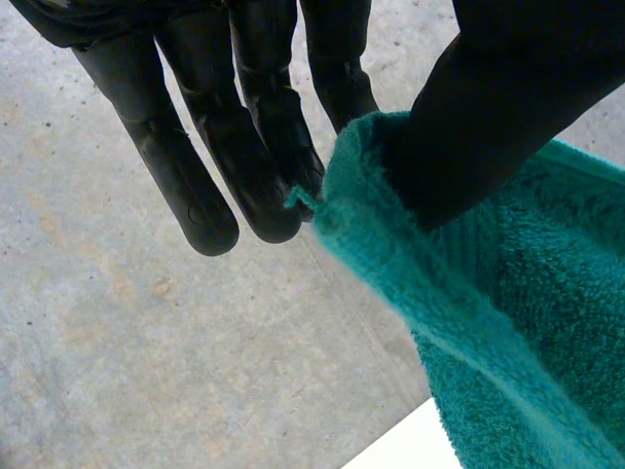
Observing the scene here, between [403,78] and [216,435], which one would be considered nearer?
[216,435]

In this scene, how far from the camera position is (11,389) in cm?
60.5

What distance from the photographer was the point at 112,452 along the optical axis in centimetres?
61.1

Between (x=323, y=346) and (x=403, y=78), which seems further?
(x=403, y=78)

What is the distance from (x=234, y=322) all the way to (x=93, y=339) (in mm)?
220

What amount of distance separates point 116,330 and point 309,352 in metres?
0.313

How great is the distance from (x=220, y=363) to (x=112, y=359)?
0.547 feet

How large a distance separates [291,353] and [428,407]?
0.817 feet

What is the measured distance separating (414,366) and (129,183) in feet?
1.924

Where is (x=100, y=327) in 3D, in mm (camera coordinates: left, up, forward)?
(335, -147, 638)

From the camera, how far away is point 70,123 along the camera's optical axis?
68.2 centimetres

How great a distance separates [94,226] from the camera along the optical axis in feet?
2.169

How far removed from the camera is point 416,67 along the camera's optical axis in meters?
0.811

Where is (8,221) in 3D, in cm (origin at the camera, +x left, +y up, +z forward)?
(48.0, 2.0, 64.2)

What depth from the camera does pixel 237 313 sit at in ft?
2.215

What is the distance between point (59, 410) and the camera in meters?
0.609

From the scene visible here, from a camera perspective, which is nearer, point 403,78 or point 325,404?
point 325,404

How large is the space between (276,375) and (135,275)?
284 millimetres

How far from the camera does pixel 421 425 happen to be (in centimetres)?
62.7

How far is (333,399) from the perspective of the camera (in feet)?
2.219

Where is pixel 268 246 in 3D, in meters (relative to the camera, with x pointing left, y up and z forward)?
(0.075, -0.021, 0.702)
